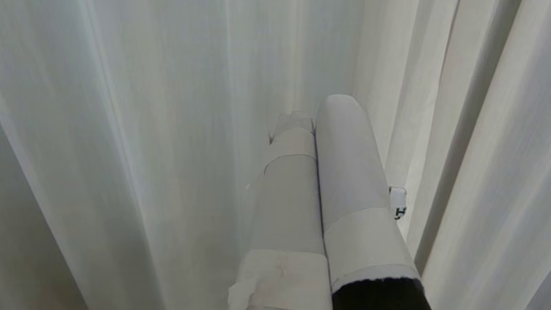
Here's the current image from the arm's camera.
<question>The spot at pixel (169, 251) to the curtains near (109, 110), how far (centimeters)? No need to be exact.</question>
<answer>The direct distance between the spot at pixel (169, 251) and the curtains near (109, 110) works out to 31 centimeters.</answer>
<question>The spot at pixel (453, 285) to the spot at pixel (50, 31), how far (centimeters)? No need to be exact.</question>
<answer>The direct distance between the spot at pixel (453, 285) and the spot at pixel (50, 31) works out to 90 centimeters.</answer>
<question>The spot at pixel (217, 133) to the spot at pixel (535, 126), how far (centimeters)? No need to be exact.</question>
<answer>The direct distance between the spot at pixel (217, 133) and the spot at pixel (535, 126) works out to 50 centimeters.</answer>
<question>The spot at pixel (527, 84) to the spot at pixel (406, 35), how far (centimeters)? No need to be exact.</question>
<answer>The direct distance between the spot at pixel (527, 84) and the spot at pixel (406, 35) works out to 26 centimeters.</answer>
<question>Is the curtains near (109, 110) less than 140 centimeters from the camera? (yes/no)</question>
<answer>yes</answer>
